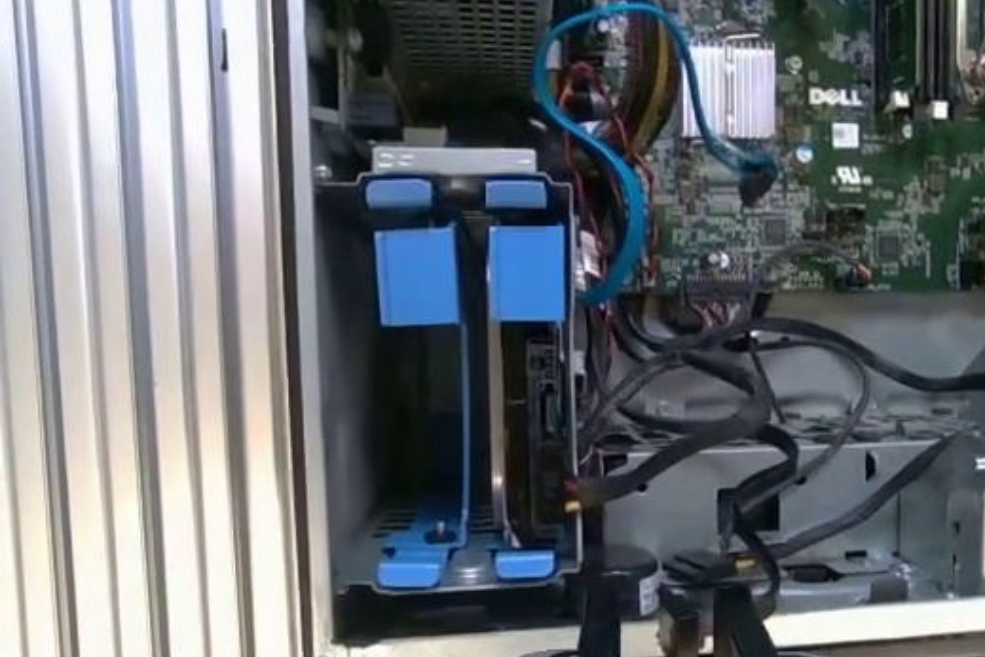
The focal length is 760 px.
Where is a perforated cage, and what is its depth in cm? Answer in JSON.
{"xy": [469, 6], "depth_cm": 22.7}
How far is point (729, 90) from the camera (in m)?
0.342
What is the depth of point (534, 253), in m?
0.208
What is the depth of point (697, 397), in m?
0.370
